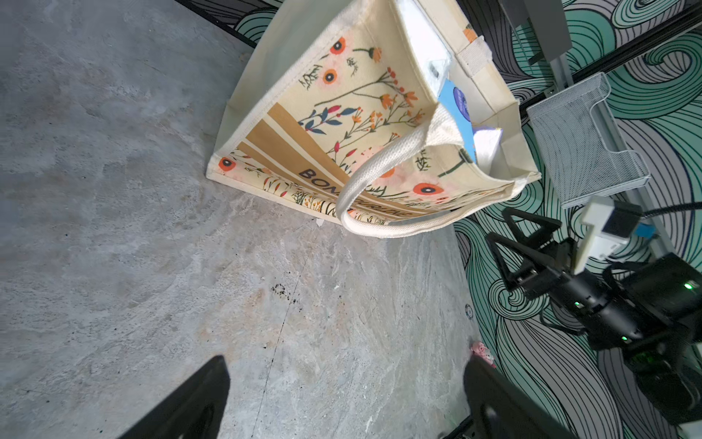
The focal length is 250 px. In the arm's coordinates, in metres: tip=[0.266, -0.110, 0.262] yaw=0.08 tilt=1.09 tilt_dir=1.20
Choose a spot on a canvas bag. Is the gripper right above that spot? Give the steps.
Canvas bag: pixel (340, 139)
Where the gripper would land: (197, 356)
Gap right in the image ≈ 0.048 m
Gap up in the image ≈ 0.186 m
Image right, in the arm's axes = (cos(yaw), sin(yaw)) = (cos(0.08), sin(0.08)) = (0.997, 0.080)
Image up, in the arm's axes = (-sin(yaw), cos(yaw)) = (-0.080, 0.997)
Move = gap right × image right + gap up × image up = 0.048 × (0.997, 0.080) + 0.186 × (-0.080, 0.997) = (0.033, 0.189) m
Goal = tip + move = (0.266, -0.110) + (0.033, 0.189) = (0.299, 0.079) m
Length of the move = √(0.033² + 0.189²) = 0.192 m
Lined up (within 0.02 m)? 0.192 ≥ 0.02, so no
